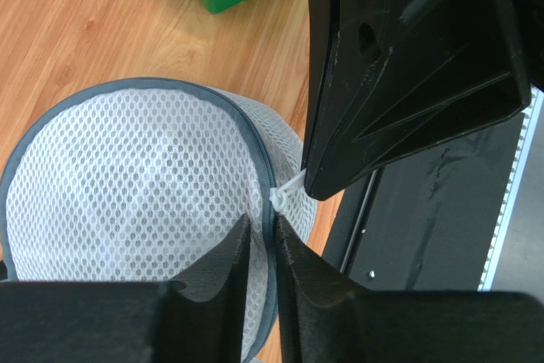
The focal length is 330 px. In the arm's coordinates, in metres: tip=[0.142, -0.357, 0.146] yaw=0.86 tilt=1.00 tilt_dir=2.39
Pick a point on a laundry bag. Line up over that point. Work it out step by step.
Laundry bag: at (156, 156)
Spot straight below the gripper: (263, 224)
Error right in the picture ≈ -0.048 m
Error up in the picture ≈ 0.030 m
Picture right, in the arm's axes = (cos(yaw), sin(yaw)) = (cos(0.86), sin(0.86)) = (0.652, 0.758)
Picture up, in the arm's axes = (-sin(yaw), cos(yaw)) = (-0.758, 0.652)
Move = error right × picture right + error up × picture up = -0.048 × (0.652, 0.758) + 0.030 × (-0.758, 0.652) = (-0.054, -0.017) m
Goal = tip + move = (0.142, -0.357) + (-0.054, -0.017) = (0.088, -0.374) m
Length of the move = √((-0.054)² + (-0.017)²) = 0.057 m
Lined up to begin with (within 0.02 m)? 0.057 ≥ 0.02, so no
